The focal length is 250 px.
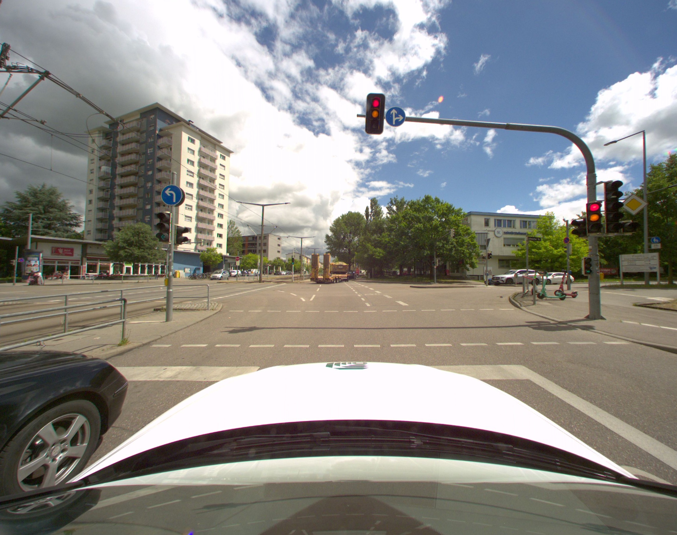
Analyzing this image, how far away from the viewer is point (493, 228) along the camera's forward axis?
40.0 metres

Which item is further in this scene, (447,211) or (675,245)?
(447,211)

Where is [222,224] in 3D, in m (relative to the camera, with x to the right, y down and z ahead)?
(-33.87, -11.57, 70.88)

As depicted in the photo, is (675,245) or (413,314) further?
(675,245)

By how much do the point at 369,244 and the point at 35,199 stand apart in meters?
69.9

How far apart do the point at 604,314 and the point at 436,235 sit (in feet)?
99.8

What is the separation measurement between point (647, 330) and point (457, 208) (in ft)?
106

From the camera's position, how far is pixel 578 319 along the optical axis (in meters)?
6.77

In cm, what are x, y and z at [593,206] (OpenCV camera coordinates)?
(659, -155, 667)

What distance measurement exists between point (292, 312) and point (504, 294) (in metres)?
11.7

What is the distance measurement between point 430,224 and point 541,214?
16574 millimetres

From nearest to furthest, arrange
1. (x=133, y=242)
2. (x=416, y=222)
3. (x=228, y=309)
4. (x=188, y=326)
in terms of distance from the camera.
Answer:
(x=188, y=326), (x=228, y=309), (x=416, y=222), (x=133, y=242)

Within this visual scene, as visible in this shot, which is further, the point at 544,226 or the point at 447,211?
the point at 544,226

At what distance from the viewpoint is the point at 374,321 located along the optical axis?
7193 millimetres

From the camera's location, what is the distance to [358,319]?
25.4 ft

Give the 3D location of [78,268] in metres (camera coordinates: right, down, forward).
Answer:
(-43.26, 0.40, 41.42)

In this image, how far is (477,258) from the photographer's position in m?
40.4

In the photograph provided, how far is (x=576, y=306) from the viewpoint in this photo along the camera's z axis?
349 inches

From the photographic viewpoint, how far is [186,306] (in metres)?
9.65

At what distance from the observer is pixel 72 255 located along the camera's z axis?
134 feet

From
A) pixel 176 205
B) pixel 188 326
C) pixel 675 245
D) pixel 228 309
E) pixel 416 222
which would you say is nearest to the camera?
pixel 188 326

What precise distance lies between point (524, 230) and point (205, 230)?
69.3 meters

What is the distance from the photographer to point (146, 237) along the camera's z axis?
41261 millimetres
